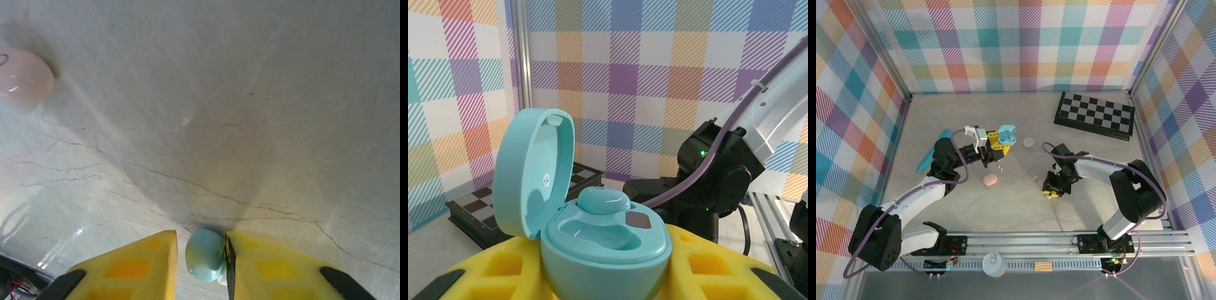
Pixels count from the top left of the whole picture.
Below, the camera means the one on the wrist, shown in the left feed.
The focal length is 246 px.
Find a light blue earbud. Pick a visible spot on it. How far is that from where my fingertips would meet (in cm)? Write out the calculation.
Where the fingertips would meet: pixel (200, 243), depth ≈ 9.3 cm
Light blue earbud: pixel (205, 253), depth ≈ 8.8 cm
Ahead = object depth - fingertip depth = 8.8 - 9.3 = -0.5 cm
Right of the fingertips ≈ 0.1 cm
Down from the fingertips ≈ 0.2 cm
Distance = √(ahead² + right² + down²) = √((-0.5)² + 0.1² + 0.2²) = 0.5 cm
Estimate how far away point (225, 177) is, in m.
0.07
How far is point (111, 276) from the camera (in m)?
0.07
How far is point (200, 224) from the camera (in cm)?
9.5
